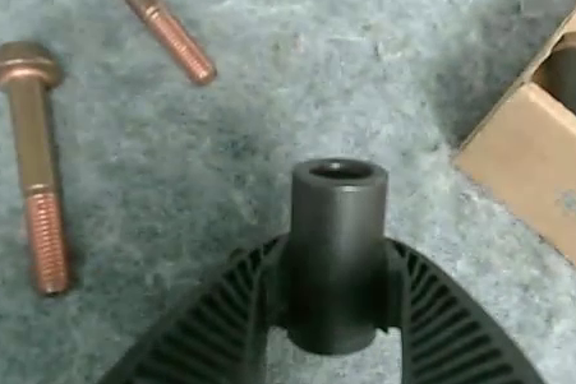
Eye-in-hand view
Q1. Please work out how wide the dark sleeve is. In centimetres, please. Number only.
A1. 2.3

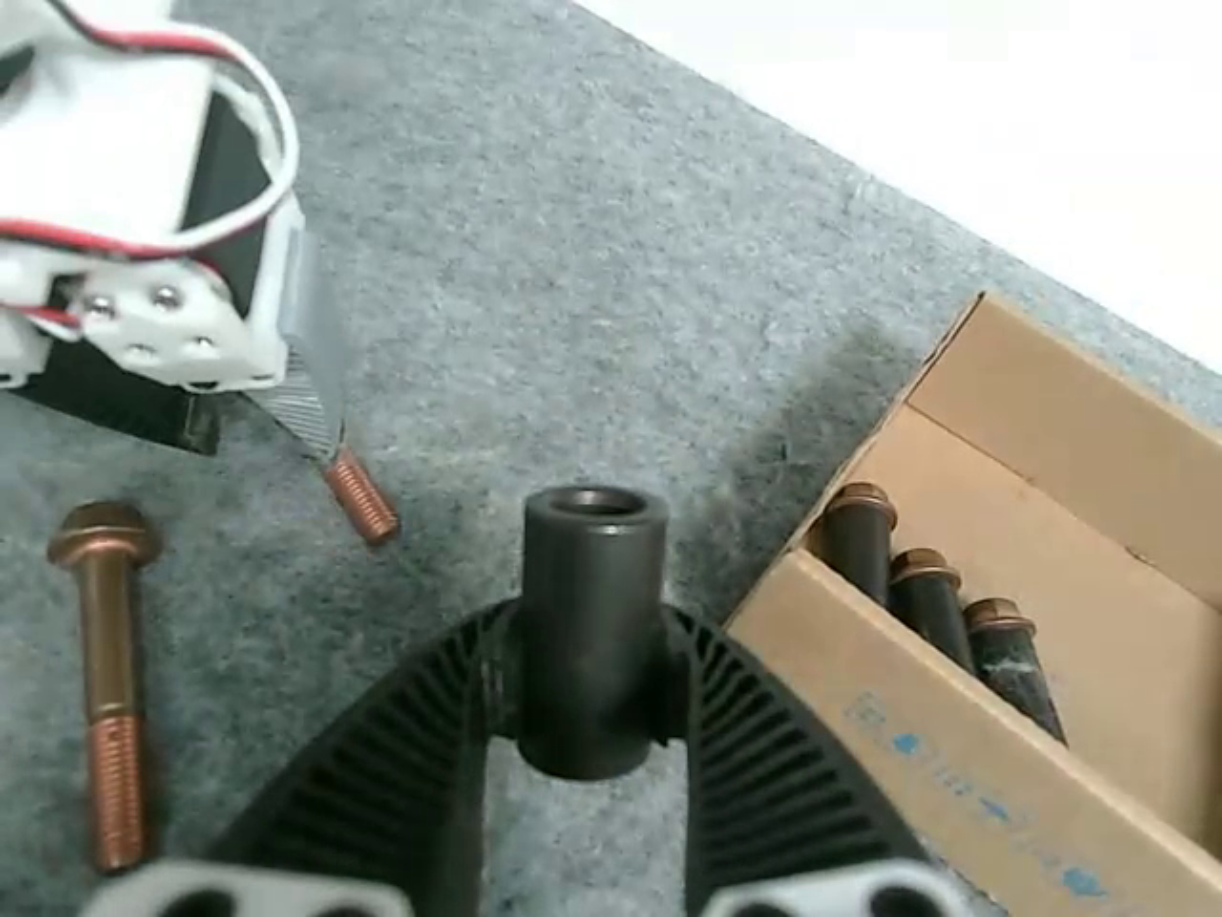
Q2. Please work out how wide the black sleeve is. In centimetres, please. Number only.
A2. 2.0

